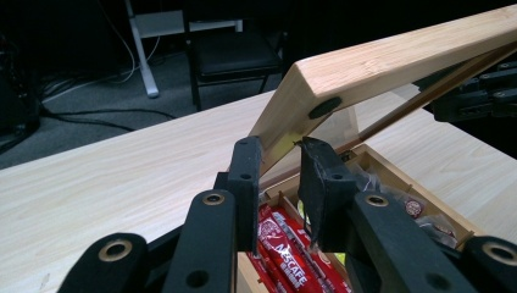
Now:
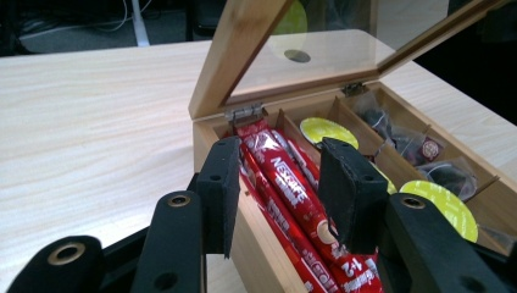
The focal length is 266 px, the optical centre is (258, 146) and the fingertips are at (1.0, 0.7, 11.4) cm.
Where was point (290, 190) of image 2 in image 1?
[293, 274]
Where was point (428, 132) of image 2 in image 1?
[410, 191]
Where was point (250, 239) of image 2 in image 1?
out of view
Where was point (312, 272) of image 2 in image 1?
out of view
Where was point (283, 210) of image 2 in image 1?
[289, 291]
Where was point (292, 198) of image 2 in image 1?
[294, 281]
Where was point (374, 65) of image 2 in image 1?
[357, 135]
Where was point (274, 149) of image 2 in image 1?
[277, 236]
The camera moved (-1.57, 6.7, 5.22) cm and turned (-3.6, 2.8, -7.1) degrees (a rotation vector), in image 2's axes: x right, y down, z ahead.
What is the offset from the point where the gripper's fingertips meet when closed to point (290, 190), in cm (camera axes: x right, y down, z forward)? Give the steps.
Same point in image 1: (293, 274)
Lens distortion: small
With the camera's turn undone = (293, 274) rotated by (3.6, -2.8, 7.1) degrees = (265, 256)
Disparity in y = 256 - 190 = 66 px
Pixels from centre = 256 - 146 = 110 px
Depth = (focal length * move down - pixels from centre * move ahead) / disparity = (266 * 6.7 - 110 * 5.22) / 66 = (1782.2 - 574.2) / 66 = 1208 / 66 = 18.3 cm
Right of the camera = (x - centre x) * depth / focal length = (290 - 258) * 18.3 / 266 = 2.2 cm
Down from the camera = (y - centre y) * depth / focal length = (190 - 146) * 18.3 / 266 = 3.0 cm
From the fingertips = (right, down, depth) - fingertips = (2.2, 3.0, 18.3) - (1.0, 0.7, 11.4) = (1.2, 2.3, 6.9) cm
Is that point where the fingertips would close? no
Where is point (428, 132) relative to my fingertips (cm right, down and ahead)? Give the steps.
Same point in image 1: (410, 191)
Lens distortion: small
With the camera's turn undone = (410, 191) rotated by (3.6, -2.8, 7.1) degrees = (386, 190)
Disparity in y = 190 - 132 = 58 px
Pixels from centre = 190 - 146 = 44 px
Depth = (focal length * move down - pixels from centre * move ahead) / disparity = (266 * 6.7 - 44 * 5.22) / 58 = (1782.2 - 229.68) / 58 = 1552.52 / 58 = 26.8 cm
Right of the camera ~ 17.4 cm
Down from the camera ~ -1.4 cm
From the fingertips = (right, down, depth) - fingertips = (17.4, -1.4, 26.8) - (1.0, 0.7, 11.4) = (16.4, -2.1, 15.4) cm
Is that point where the fingertips would close? no
